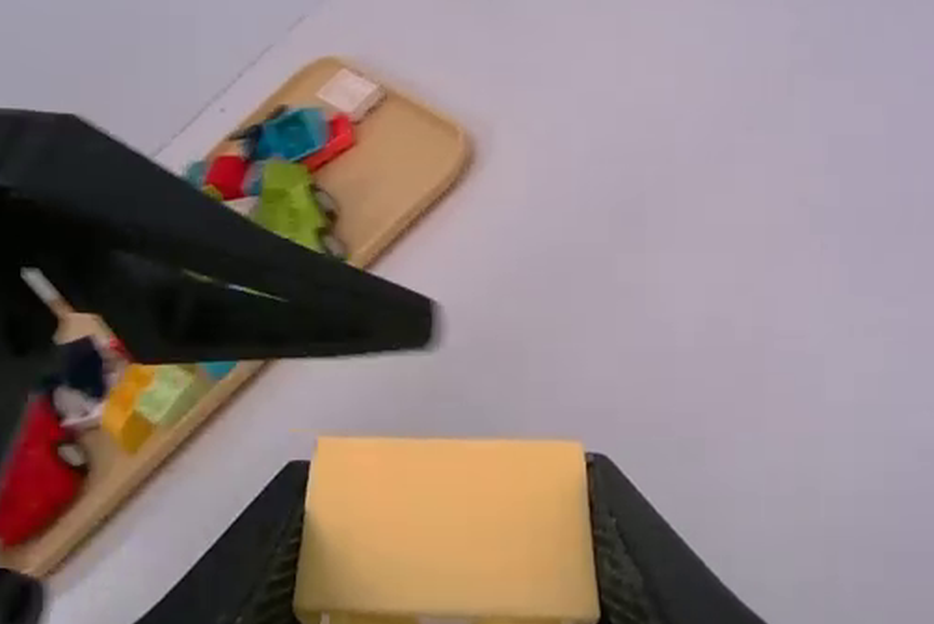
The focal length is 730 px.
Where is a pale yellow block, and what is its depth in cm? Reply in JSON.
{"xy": [423, 529], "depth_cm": 8.1}
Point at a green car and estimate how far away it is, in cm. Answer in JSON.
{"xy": [294, 209], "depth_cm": 46.1}
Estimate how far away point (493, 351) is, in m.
0.343
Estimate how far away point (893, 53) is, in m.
0.333
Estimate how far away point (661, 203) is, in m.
0.348
